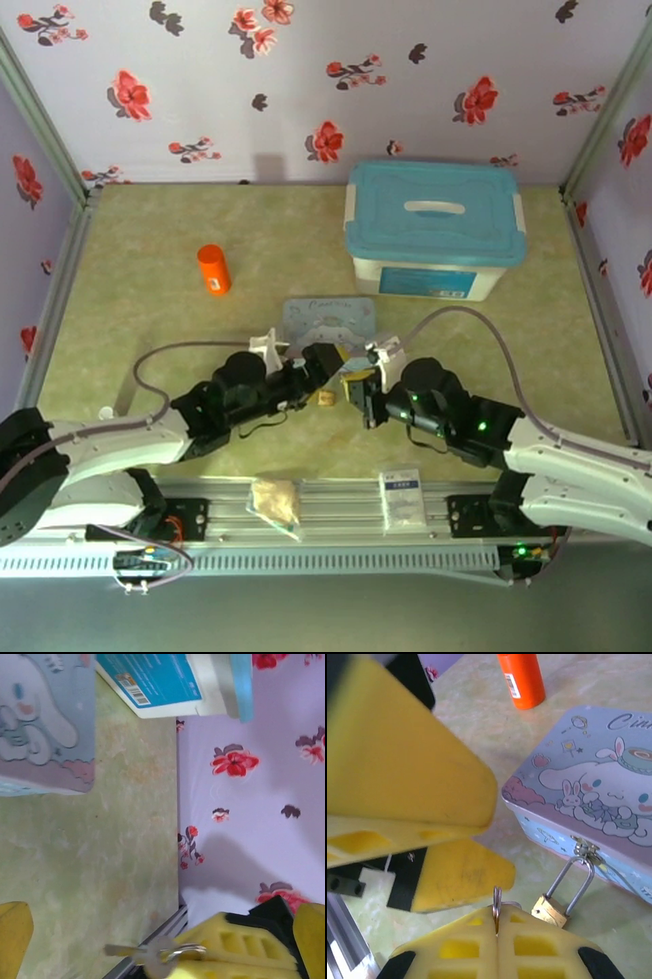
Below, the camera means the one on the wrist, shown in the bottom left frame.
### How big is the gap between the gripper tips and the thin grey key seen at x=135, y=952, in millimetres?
33 mm

